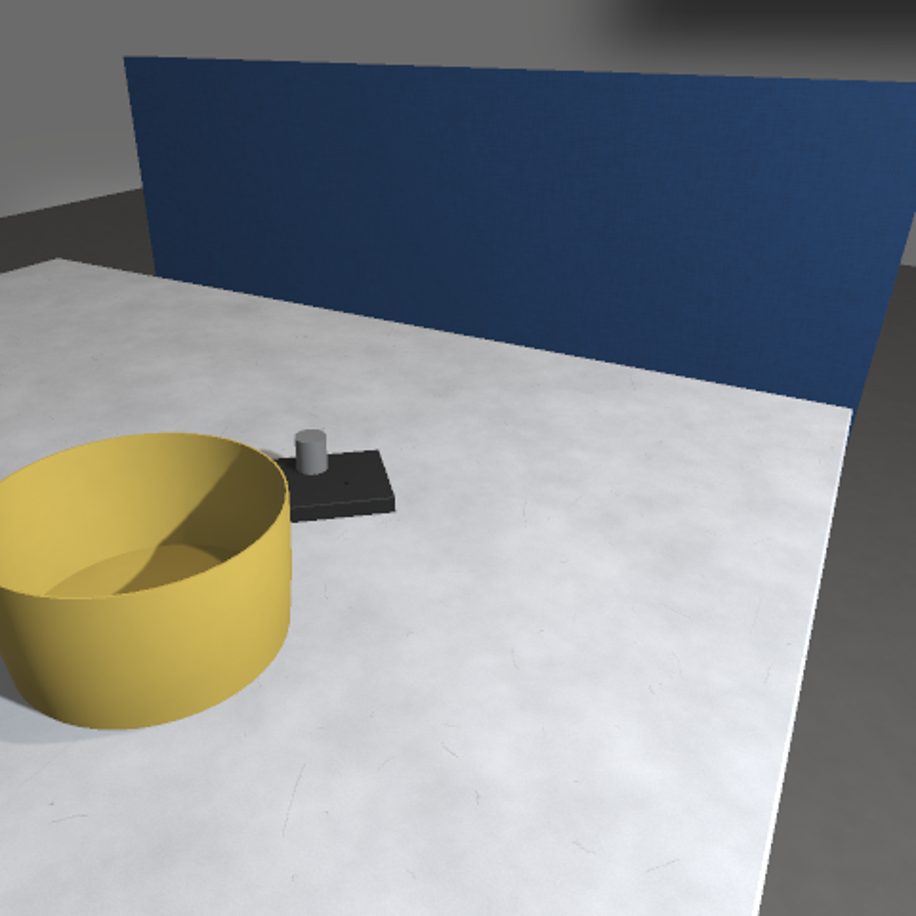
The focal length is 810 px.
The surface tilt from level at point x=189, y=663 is 86 degrees.
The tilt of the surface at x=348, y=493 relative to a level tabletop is 2 degrees.
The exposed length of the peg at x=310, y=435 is 24 mm.
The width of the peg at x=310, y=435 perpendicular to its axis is 21 mm.
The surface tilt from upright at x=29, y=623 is 2 degrees.
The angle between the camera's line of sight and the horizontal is 28 degrees.
